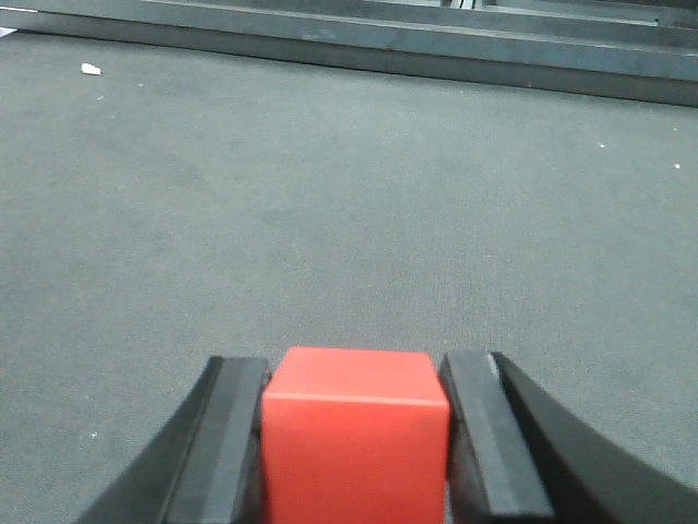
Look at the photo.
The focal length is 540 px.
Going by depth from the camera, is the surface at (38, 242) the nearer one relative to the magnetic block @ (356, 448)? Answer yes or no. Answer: No.
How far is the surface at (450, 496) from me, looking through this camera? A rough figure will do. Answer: 10 cm.
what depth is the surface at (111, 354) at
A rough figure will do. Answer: 44 cm.
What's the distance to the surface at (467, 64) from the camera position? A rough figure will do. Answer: 91 cm.
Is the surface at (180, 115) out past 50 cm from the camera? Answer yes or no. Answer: Yes.
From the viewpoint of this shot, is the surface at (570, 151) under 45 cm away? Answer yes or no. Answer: No.
